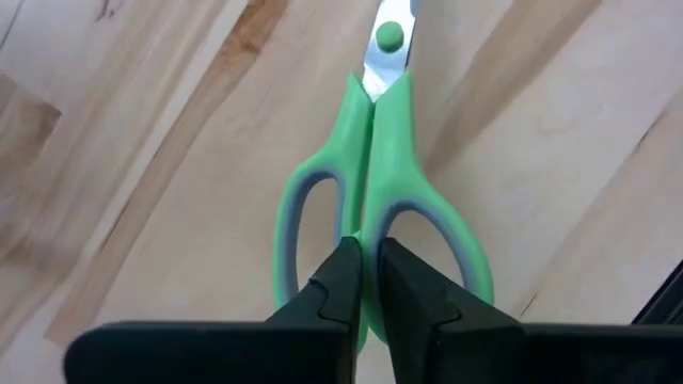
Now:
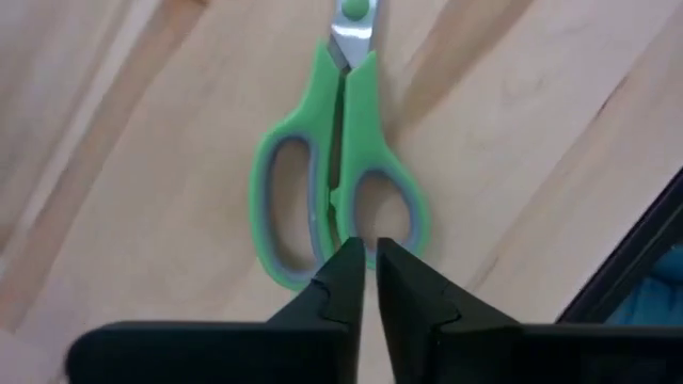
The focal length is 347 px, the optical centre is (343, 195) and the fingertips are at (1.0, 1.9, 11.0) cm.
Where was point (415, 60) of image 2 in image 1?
[452, 99]
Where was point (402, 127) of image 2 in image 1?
[440, 164]
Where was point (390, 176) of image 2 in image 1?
[422, 208]
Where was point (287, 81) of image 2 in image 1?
[327, 119]
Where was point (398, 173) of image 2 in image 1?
[431, 203]
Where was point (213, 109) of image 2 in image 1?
[260, 146]
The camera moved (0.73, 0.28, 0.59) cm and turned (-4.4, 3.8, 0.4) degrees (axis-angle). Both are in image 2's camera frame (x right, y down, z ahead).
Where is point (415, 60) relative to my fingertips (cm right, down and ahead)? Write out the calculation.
Match in image 1: (452, 99)
Lens distortion: small
With the camera's turn undone = (452, 99) rotated by (4.4, -3.8, -0.4) degrees = (429, 71)
Disparity in x = 429 − 415 = 14 px
Pixels from centre = 429 − 343 = 86 px
Depth = (focal length × move right − pixels from centre × move ahead) / disparity = (347 × 0.73 − 86 × 0.59) / 14 = (253.31 − 50.74) / 14 = 202.57 / 14 = 14.5 cm
Right of the camera = (x − centre x) × depth / focal length = (415 − 343) × 14.5 / 347 = 3.0 cm
Down from the camera = (y − centre y) × depth / focal length = (60 − 195) × 14.5 / 347 = -5.6 cm
From the fingertips = (right, down, depth) − fingertips = (3.0, -5.6, 14.5) − (1.0, 1.9, 11.0) = (2.0, -7.5, 3.5) cm
Between the fingers? no
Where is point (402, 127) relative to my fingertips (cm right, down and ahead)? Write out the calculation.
Match in image 1: (440, 164)
Lens distortion: small
With the camera's turn undone = (440, 164) rotated by (4.4, -3.8, -0.4) degrees = (416, 137)
Disparity in x = 416 − 402 = 14 px
Pixels from centre = 416 − 343 = 73 px
Depth = (focal length × move right − pixels from centre × move ahead) / disparity = (347 × 0.73 − 73 × 0.59) / 14 = (253.31 − 43.07) / 14 = 210.24 / 14 = 15.0 cm
Right of the camera = (x − centre x) × depth / focal length = (402 − 343) × 15.0 / 347 = 2.6 cm
Down from the camera = (y − centre y) × depth / focal length = (127 − 195) × 15.0 / 347 = -2.9 cm
From the fingertips = (right, down, depth) − fingertips = (2.6, -2.9, 15.0) − (1.0, 1.9, 11.0) = (1.6, -4.8, 4.0) cm
Between the fingers? no
